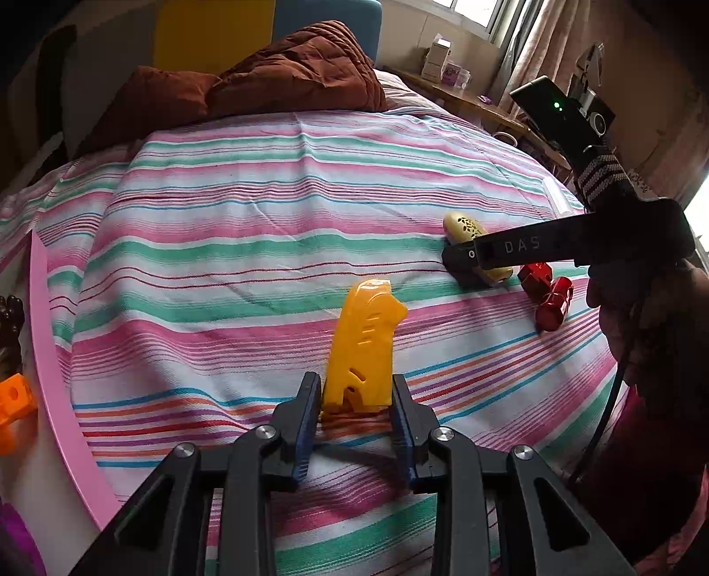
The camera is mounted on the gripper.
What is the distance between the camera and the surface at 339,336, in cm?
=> 11.3 cm
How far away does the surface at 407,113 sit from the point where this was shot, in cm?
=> 43.2 cm
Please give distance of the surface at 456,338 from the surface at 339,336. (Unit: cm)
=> 8.4 cm
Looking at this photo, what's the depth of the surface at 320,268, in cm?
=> 16.6 cm
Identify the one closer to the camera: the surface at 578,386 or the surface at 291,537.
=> The surface at 291,537
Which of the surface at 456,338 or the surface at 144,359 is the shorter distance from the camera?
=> The surface at 144,359
